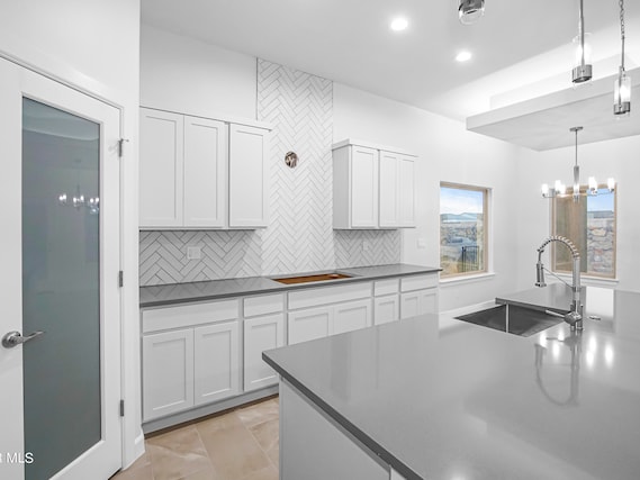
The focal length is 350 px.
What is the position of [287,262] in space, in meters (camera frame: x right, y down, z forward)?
(-0.34, 0.23, 3.62)

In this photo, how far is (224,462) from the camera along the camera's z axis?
2.12 metres

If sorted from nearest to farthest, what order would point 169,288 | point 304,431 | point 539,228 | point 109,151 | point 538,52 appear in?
point 304,431
point 109,151
point 169,288
point 538,52
point 539,228

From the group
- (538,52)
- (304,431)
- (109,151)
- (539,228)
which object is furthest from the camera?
(539,228)

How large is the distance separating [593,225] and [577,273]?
15.1 feet

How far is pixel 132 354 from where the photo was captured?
82.7 inches

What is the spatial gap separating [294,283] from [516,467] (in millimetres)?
2617

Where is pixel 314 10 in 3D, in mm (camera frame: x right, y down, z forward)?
(-45, -1754, 2656)

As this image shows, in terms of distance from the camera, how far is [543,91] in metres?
3.94

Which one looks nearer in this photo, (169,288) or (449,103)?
(169,288)

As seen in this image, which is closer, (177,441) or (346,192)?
(177,441)

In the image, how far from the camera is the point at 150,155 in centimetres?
254

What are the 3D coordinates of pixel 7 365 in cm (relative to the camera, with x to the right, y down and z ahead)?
(-130, 52, 143)

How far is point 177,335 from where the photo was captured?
7.86 ft

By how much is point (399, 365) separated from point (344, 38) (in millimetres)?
2883

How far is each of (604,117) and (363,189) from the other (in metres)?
2.10

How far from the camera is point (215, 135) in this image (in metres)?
2.82

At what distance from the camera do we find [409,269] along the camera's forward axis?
13.2 feet

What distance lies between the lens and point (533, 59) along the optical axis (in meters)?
3.41

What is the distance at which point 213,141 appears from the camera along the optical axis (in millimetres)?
2809

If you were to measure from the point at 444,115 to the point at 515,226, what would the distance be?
8.43 feet

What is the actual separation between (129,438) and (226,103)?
2740 millimetres

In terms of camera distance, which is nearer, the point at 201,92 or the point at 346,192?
the point at 201,92
